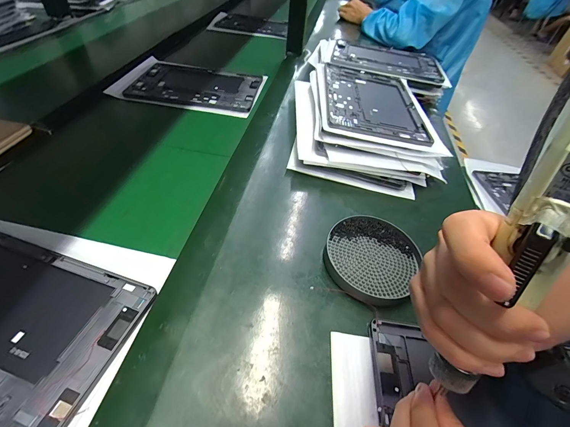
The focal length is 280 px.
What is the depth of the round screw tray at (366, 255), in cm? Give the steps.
Opposite edges: (323, 259), (421, 259)
Real span ≈ 11.8 cm
Apparent span = 421 - 323 = 98 px
Distance from the camera = focal length · real span / apparent span = 280 · 11.8 / 98 = 33.7 cm
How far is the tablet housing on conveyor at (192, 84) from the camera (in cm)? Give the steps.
Opposite edges: (134, 80), (256, 94)
Real span ≈ 26.4 cm
Apparent span = √((256 - 134)² + (94 - 80)²) = 123 px
Distance from the camera = focal length · real span / apparent span = 280 · 26.4 / 123 = 60.1 cm
